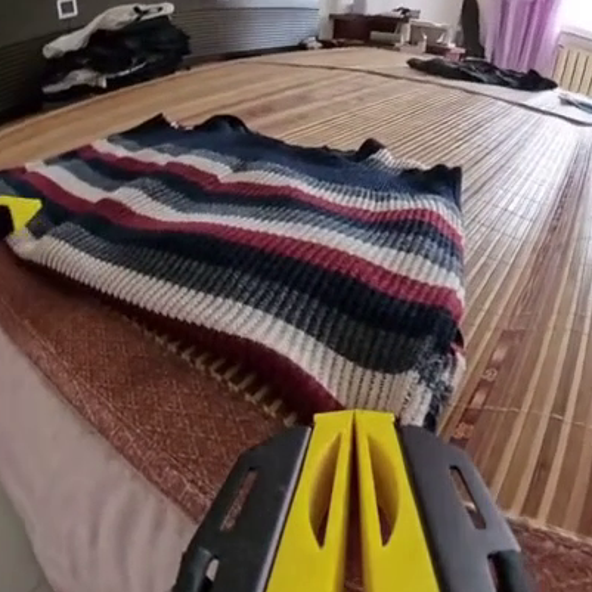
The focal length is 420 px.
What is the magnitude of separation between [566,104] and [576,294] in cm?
152.9

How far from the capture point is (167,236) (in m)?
0.409

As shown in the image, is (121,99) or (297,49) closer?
(121,99)

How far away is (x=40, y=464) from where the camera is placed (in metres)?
0.301

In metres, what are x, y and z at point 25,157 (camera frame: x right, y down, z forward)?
(-0.610, -0.329, 0.834)

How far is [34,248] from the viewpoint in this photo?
43.7cm

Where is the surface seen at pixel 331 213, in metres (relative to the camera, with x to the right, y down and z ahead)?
(0.037, -0.090, 0.455)

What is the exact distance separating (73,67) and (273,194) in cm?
144.9

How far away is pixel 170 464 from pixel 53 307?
24.2 centimetres

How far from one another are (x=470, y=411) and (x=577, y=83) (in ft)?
17.677

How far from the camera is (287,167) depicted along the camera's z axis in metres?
0.559

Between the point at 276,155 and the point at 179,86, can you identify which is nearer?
the point at 276,155

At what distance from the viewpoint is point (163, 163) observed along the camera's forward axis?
1.969ft

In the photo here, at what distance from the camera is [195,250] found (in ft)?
1.288

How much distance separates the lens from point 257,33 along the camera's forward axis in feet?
8.100

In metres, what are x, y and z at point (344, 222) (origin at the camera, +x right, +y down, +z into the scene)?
(0.050, -0.078, 0.437)

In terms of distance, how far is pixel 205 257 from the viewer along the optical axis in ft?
1.264

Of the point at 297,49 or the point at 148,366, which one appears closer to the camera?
the point at 148,366

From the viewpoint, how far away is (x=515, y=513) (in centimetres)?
18.7

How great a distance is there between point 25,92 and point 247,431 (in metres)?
2.027

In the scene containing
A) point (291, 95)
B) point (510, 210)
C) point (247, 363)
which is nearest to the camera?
point (247, 363)

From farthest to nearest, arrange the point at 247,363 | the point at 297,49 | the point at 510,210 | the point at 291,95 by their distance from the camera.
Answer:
the point at 297,49 > the point at 291,95 > the point at 510,210 > the point at 247,363

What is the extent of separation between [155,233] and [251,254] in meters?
0.109
